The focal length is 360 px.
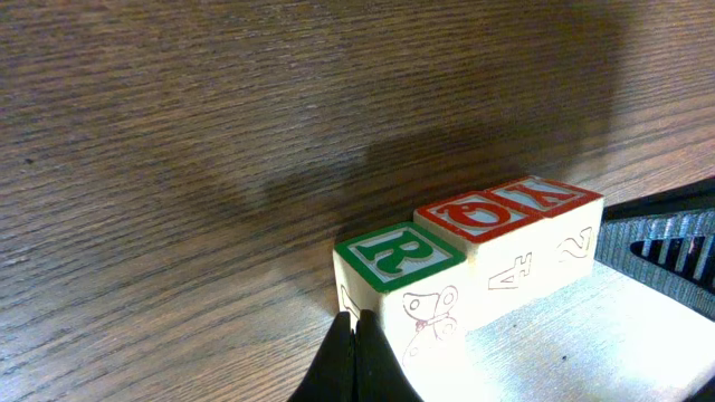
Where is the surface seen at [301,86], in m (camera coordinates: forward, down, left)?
(0.095, -0.030, 0.015)

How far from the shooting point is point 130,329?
0.093 m

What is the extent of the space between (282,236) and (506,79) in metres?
0.094

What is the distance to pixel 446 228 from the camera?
0.109m

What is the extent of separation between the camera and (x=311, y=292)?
0.380ft

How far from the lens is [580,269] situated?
0.417ft

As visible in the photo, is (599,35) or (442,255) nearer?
(442,255)

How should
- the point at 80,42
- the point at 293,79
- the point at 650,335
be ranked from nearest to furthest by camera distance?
the point at 80,42, the point at 293,79, the point at 650,335

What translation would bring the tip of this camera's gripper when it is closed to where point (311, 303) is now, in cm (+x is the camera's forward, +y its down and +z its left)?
(2.2, -0.1, 1.4)

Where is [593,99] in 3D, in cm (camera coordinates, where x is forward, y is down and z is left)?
(15.3, -4.3, -10.0)

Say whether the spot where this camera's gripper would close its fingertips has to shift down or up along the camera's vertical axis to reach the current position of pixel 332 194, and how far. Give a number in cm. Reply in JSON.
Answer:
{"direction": "up", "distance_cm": 3.6}

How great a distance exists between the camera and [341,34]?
0.313ft

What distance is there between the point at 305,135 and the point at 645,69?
16.5 cm

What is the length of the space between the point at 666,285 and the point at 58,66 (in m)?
0.190

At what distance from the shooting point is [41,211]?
0.077 m

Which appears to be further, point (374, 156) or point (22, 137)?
point (374, 156)

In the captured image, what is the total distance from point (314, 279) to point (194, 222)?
1.60 inches

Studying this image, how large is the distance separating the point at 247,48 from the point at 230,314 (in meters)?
0.073

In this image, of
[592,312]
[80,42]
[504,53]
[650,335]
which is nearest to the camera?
[80,42]

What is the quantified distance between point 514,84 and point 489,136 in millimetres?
20

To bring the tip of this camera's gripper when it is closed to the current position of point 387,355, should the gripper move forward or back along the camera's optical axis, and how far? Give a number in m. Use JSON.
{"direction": "back", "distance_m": 0.025}

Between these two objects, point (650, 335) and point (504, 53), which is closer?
point (504, 53)

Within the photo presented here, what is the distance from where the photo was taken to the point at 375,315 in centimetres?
9.0

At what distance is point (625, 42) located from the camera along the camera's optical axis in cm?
15.1

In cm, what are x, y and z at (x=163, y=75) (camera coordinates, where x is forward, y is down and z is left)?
(8.0, -2.8, 4.3)

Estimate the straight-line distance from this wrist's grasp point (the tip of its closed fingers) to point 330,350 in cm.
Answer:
2.3

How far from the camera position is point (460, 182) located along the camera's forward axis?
13.1cm
